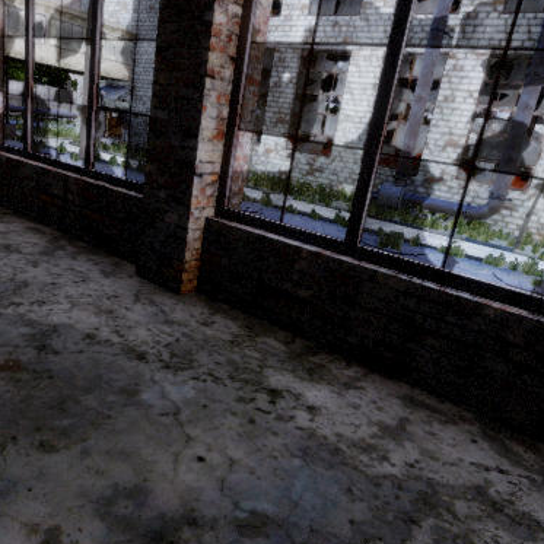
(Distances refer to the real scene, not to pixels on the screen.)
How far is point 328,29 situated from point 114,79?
1544 cm

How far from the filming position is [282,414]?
8.63 ft

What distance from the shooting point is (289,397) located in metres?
2.82

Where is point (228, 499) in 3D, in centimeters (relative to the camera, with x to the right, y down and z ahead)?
(-19, 96, 196)

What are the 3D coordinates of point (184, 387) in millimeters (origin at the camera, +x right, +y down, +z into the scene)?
(-525, 676, 2705)

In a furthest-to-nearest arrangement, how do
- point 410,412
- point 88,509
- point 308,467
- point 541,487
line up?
point 410,412, point 541,487, point 308,467, point 88,509

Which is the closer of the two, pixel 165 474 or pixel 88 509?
pixel 88 509

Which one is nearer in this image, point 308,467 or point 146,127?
point 308,467

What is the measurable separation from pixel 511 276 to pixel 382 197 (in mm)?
9638

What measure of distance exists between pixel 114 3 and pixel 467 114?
81.6ft

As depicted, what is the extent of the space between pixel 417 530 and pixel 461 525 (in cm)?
22

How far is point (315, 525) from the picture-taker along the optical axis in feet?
6.34

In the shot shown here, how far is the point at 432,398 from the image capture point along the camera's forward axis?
3.14m

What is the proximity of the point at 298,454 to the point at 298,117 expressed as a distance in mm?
44496

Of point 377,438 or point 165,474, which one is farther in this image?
point 377,438

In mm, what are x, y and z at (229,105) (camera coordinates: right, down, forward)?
(-369, -1382, 3855)

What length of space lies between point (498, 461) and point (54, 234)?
4.76 m

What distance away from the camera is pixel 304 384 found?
3004 mm

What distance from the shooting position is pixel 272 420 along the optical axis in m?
2.56

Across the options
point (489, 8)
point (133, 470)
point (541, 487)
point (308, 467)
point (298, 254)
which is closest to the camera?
point (133, 470)

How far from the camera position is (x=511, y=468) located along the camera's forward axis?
8.45 ft

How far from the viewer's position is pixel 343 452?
2419mm

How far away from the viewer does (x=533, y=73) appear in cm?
1812
